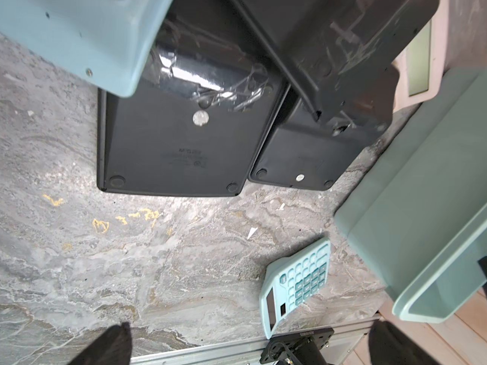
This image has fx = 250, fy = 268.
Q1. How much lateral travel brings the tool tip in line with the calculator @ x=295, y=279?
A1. Right by 68 mm

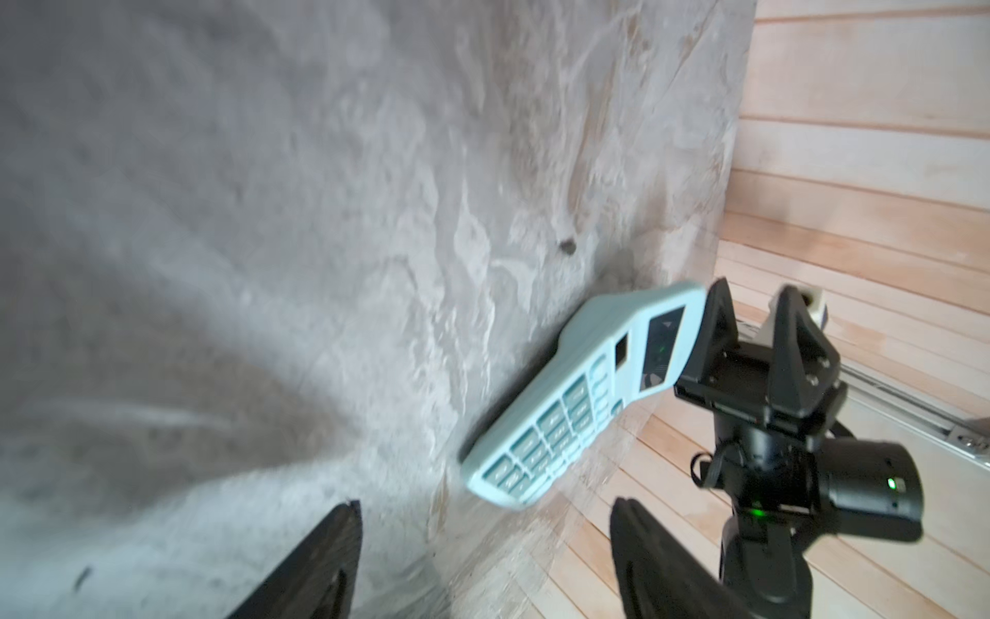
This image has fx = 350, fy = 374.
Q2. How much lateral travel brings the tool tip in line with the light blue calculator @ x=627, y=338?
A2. Right by 68 mm

